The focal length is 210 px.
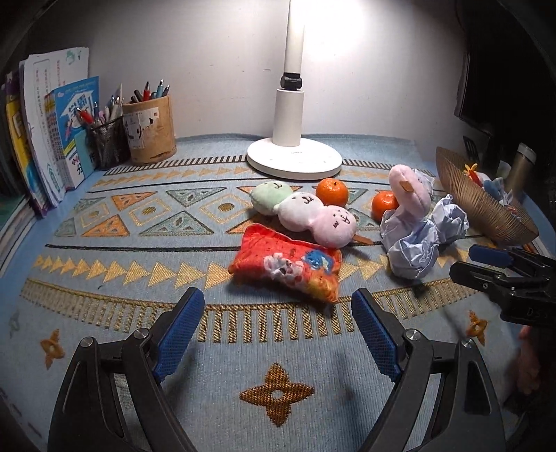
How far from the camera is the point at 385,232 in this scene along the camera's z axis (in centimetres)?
19.1

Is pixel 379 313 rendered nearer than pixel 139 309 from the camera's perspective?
Yes

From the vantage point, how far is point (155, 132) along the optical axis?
30.0cm

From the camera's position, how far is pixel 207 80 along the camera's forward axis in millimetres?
320

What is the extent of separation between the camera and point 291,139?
0.343 meters

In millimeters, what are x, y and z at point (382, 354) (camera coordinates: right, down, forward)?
(45, 51, 70)

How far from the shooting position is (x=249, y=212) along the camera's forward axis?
9.28 inches

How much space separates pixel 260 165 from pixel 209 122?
190 mm

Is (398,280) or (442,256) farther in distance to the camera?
(442,256)

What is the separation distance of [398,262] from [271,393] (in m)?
0.142

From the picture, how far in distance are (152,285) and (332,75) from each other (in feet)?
1.477

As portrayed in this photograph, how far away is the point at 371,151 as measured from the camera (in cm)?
41.9

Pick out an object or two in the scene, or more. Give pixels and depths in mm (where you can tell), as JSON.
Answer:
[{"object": "mesh holder", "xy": [109, 141]}, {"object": "mat", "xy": [104, 306], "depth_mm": 132}, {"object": "red snack bag", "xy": [287, 267], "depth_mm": 150}, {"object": "pen cup", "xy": [149, 130], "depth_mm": 289}]

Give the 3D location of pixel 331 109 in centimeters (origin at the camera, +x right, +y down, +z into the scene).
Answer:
(11.6, -25.2, 37.9)

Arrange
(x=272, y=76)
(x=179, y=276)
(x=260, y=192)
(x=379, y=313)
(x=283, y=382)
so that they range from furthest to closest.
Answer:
(x=272, y=76)
(x=260, y=192)
(x=179, y=276)
(x=283, y=382)
(x=379, y=313)

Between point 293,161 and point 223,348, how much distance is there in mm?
263

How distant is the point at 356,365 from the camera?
0.118m

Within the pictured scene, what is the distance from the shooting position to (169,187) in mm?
272
